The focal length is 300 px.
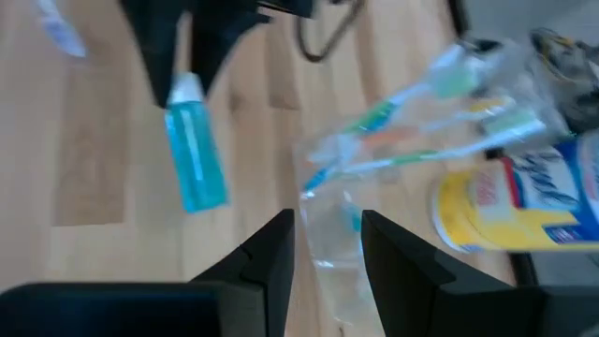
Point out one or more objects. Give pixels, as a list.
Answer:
- see-through cup (329, 225)

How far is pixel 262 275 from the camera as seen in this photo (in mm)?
61

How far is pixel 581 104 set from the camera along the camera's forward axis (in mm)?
2732

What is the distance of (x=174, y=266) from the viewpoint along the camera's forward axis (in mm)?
249

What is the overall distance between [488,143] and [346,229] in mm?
165

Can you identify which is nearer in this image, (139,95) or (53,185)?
(53,185)

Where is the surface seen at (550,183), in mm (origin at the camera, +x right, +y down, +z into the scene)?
(227, 13, 272)

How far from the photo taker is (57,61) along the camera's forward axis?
0.248 m

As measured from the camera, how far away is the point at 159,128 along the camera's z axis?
0.271 meters

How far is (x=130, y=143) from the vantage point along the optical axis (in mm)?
257

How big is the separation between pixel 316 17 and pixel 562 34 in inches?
154.57

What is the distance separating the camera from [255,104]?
320mm

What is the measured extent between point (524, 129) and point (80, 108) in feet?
1.081

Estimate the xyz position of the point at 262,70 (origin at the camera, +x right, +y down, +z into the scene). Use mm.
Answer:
(-40, -109, 335)

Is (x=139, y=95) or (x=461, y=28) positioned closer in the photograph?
(x=139, y=95)

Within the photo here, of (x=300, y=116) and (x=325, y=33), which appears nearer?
(x=300, y=116)

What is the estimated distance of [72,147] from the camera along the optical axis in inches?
9.36

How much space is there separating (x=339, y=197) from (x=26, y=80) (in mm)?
293
